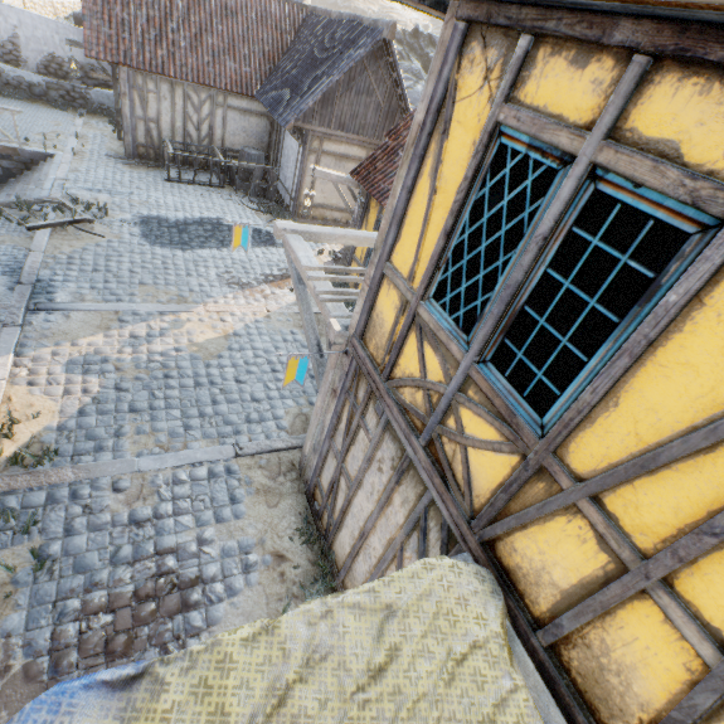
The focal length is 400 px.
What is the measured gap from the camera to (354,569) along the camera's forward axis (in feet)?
15.9

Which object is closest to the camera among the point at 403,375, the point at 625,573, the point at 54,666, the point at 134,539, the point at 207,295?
the point at 625,573

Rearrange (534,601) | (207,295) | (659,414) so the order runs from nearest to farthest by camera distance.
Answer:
(659,414) < (534,601) < (207,295)

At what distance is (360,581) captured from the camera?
4.72 metres

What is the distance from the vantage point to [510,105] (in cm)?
250

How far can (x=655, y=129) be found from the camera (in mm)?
1823

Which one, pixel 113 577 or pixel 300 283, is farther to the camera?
pixel 300 283

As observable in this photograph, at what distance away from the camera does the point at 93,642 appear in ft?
13.7

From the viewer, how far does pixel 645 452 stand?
1.91 metres

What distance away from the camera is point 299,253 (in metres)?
6.15

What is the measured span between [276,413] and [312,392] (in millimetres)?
977

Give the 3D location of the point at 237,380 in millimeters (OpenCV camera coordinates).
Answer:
(-2416, 367, 7712)

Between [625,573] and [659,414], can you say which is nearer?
[659,414]

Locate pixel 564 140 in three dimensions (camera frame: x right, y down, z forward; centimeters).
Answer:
(106, -116, 217)

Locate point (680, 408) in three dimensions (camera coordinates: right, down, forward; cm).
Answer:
(137, 20, 178)

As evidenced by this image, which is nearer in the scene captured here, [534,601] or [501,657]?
[501,657]

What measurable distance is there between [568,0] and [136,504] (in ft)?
21.1

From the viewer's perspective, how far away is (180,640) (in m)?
4.40

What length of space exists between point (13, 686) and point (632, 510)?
5.55 meters

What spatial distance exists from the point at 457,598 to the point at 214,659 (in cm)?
141

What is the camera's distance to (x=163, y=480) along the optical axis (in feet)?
18.9

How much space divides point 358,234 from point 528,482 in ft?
18.6

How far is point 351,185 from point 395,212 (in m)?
7.30
